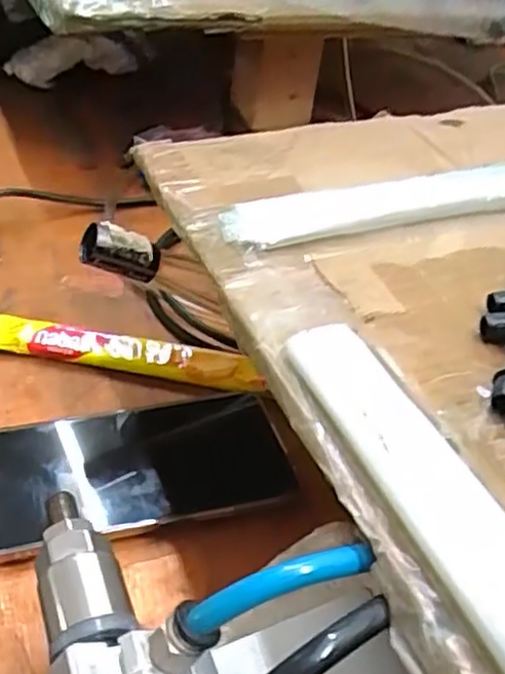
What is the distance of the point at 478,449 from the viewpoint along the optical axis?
22.2 cm

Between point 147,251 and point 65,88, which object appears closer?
point 147,251

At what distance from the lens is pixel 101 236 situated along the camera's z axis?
0.339 metres

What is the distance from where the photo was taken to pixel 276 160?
0.370 meters

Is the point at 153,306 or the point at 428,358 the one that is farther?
the point at 153,306

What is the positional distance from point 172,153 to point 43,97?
42.7cm

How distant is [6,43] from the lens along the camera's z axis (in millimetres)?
701

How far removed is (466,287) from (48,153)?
461 millimetres

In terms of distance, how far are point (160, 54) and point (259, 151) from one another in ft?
1.372

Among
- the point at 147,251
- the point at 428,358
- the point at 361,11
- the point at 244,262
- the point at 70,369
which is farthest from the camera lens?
the point at 361,11

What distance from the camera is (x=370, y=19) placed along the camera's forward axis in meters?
0.609

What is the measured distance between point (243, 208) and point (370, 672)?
0.192 meters

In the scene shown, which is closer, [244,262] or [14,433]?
[244,262]

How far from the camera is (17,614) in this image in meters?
0.298

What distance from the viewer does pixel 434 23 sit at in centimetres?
62.9

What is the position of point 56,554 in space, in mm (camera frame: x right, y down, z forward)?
(-66, 74, 233)

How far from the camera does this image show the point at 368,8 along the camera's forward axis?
0.599 m

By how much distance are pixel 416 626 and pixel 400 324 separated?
12.1 cm

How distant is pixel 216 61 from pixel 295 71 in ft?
0.350

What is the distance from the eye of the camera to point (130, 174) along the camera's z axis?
1.948ft

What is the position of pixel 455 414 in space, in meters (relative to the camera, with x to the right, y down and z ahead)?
(0.065, 0.025, 0.234)

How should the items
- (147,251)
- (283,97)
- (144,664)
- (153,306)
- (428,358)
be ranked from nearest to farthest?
(144,664), (428,358), (147,251), (153,306), (283,97)

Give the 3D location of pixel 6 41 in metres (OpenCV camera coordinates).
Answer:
(-0.243, -0.290, 0.701)
